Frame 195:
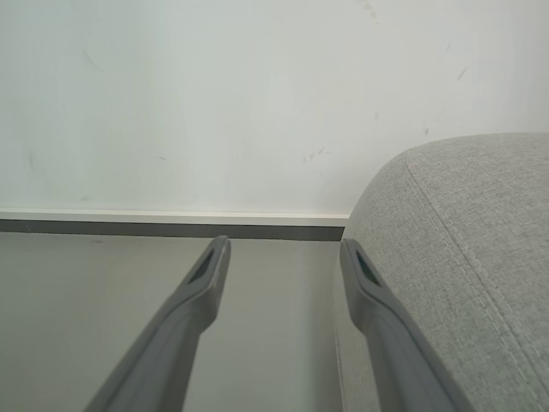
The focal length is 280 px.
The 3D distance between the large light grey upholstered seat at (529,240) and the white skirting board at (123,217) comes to 26.6 inches.
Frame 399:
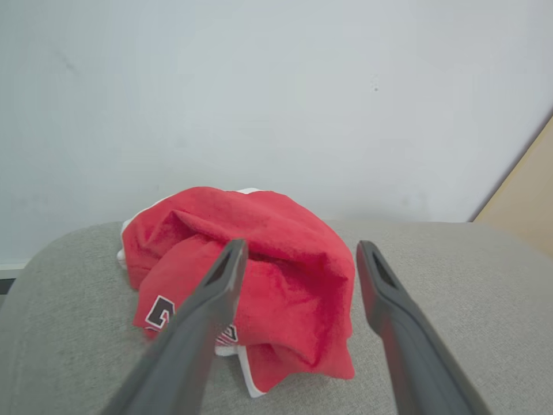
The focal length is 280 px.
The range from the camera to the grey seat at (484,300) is 12.5 inches.
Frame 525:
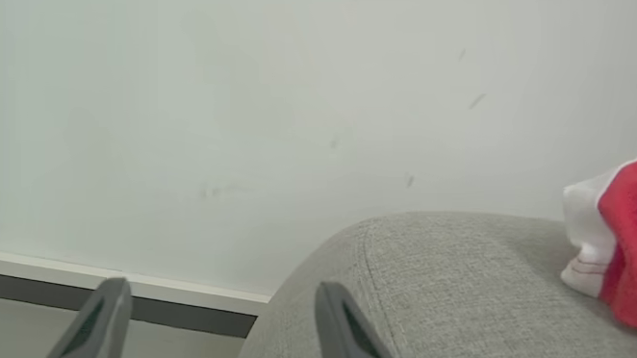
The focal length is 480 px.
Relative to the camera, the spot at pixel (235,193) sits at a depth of 20.1 inches.
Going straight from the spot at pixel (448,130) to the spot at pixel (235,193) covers 8.8 inches.
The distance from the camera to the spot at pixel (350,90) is 18.9 inches.
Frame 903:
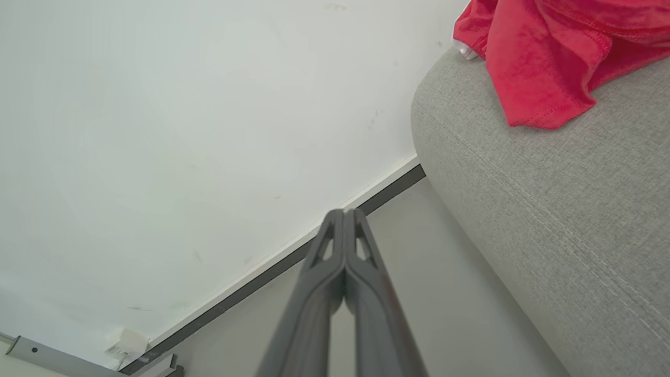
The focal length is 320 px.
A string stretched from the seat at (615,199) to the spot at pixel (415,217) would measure 22.3 inches.
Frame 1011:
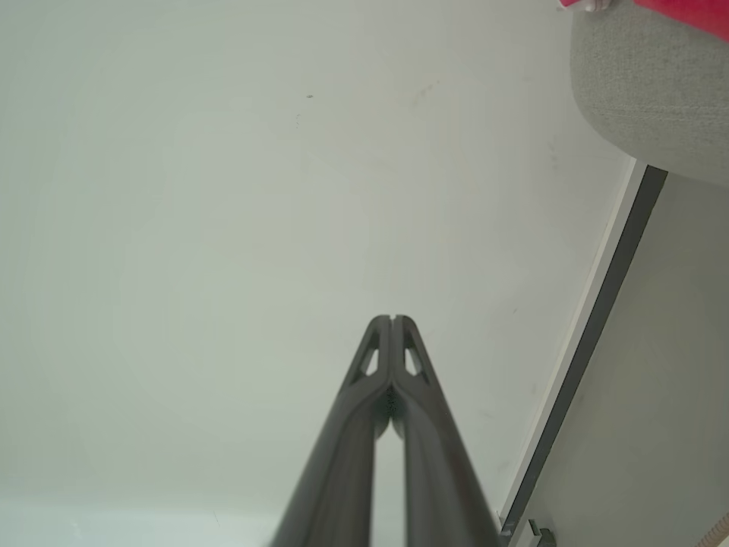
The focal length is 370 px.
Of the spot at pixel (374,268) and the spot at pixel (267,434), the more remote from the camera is the spot at pixel (267,434).
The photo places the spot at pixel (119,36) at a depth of 21.6 inches.
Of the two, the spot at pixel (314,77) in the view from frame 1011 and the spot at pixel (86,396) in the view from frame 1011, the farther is the spot at pixel (86,396) in the view from frame 1011.
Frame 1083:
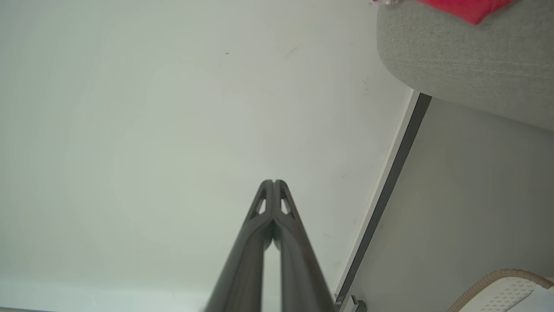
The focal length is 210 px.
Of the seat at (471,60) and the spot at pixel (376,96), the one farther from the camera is the spot at pixel (376,96).
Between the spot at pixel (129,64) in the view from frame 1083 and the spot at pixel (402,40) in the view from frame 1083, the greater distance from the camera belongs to the spot at pixel (129,64) in the view from frame 1083.
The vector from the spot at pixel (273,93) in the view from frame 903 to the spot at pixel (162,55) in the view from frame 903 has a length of 7.9 inches.
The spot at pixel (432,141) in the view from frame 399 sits 29.2 inches from the camera.
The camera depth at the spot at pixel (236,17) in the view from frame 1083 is 19.6 inches.
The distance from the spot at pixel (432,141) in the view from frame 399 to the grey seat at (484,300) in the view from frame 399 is 21.4 inches.
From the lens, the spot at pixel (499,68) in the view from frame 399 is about 24.7 inches away.
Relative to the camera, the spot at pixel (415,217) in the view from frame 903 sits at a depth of 28.9 inches.
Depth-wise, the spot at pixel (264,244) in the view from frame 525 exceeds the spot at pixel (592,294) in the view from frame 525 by 13.7 inches.
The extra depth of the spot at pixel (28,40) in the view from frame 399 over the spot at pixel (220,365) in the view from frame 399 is 7.4 inches.
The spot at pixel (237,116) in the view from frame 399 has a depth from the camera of 20.7 inches.
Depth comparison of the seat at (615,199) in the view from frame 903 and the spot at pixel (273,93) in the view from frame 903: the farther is the spot at pixel (273,93) in the view from frame 903.
